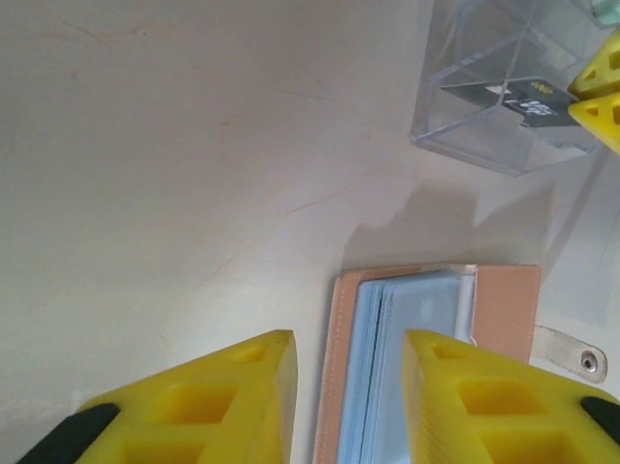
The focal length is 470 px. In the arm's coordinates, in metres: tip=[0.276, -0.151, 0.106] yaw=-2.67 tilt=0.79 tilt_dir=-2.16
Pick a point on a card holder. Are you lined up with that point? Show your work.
Card holder: at (389, 370)
Spot straight below the gripper: (176, 263)
Error right in the picture ≈ 0.092 m
Error up in the picture ≈ -0.066 m
Picture right, in the arm's axes = (cos(yaw), sin(yaw)) = (cos(-2.67), sin(-2.67)) = (-0.891, -0.454)
Picture up, in the arm's axes = (-sin(yaw), cos(yaw)) = (0.454, -0.891)
Move = error right * picture right + error up * picture up = 0.092 * (-0.891, -0.454) + (-0.066) * (0.454, -0.891) = (-0.112, 0.017) m
Target = tip + move = (0.276, -0.151) + (-0.112, 0.017) = (0.164, -0.134) m
Distance to move = sqrt((-0.112)^2 + 0.017^2) = 0.113 m
Lined up (within 0.02 m)? 0.113 >= 0.02, so no
